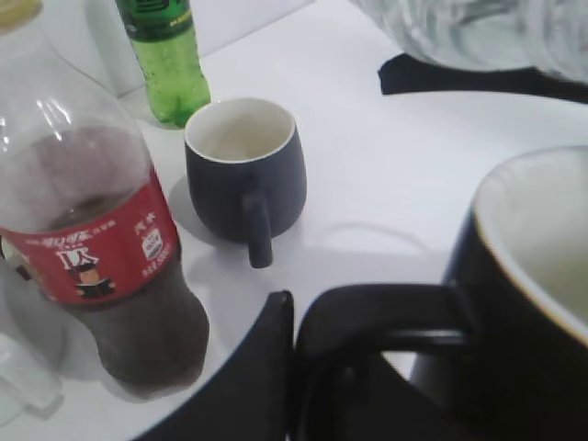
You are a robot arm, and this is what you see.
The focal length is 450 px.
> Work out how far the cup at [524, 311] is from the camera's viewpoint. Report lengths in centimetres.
That's 6.6 cm.
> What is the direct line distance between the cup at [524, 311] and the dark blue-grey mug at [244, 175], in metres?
Best guess: 0.236 m.
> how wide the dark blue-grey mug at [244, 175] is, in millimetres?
It's about 85 mm across.
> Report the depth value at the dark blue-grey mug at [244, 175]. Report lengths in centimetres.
Estimated at 29.0 cm.
